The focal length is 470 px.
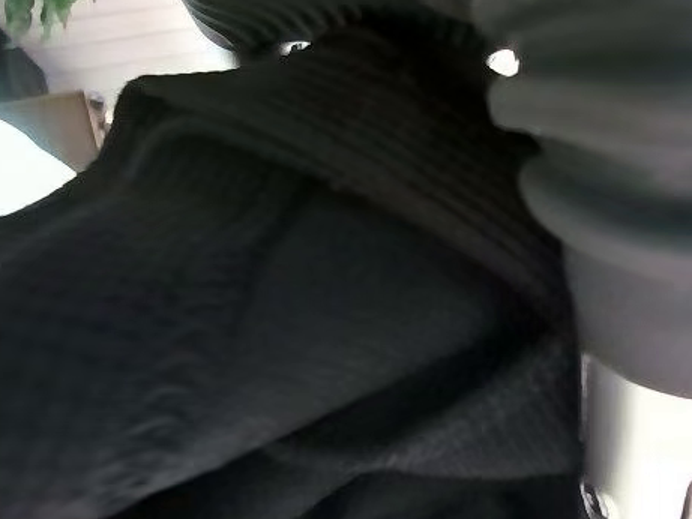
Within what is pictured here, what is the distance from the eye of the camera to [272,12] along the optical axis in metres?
0.086

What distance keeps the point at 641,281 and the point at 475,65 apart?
0.142 ft

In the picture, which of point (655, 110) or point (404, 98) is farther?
point (404, 98)

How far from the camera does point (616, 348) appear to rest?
0.065m

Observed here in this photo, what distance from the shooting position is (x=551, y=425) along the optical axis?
8.2 centimetres

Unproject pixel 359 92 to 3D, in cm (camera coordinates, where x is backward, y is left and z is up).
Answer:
(-8.6, -0.3, 3.0)

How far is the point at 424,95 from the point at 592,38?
36 mm

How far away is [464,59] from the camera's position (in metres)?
0.077

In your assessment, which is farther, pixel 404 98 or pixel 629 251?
pixel 404 98

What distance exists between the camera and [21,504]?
67mm

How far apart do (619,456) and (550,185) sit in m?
0.051

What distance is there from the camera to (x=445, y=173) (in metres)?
0.085

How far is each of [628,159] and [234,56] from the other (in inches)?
3.14

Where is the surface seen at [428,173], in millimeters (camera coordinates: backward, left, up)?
(-87, -16, 16)

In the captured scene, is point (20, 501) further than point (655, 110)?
Yes

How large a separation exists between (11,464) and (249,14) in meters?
0.081

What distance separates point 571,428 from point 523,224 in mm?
39

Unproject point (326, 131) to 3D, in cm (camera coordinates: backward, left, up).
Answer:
(-8.9, 0.3, 2.4)

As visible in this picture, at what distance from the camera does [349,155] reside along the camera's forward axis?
0.291 feet

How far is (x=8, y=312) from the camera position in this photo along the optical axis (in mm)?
78

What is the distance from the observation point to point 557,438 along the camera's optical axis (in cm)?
8.1
